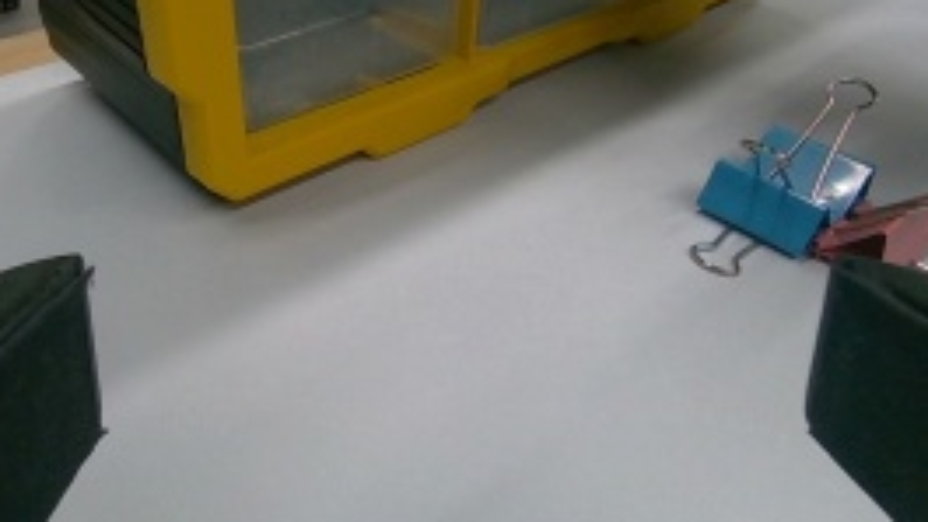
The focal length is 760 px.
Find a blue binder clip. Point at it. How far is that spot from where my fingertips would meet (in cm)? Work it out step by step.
Where the fingertips would meet: at (432, 289), depth ≈ 11.4 cm
Blue binder clip: at (782, 194), depth ≈ 26.7 cm
Ahead = object depth − fingertip depth = 26.7 − 11.4 = 15.3 cm
Right of the fingertips ≈ 13.7 cm
Down from the fingertips ≈ -2.3 cm
Straight-line distance = √(ahead² + right² + down²) = √(15.3² + 13.7² + (-2.3)²) = 20.7 cm
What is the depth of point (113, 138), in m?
0.33
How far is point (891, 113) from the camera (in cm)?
35.5
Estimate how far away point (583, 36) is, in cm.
37.7
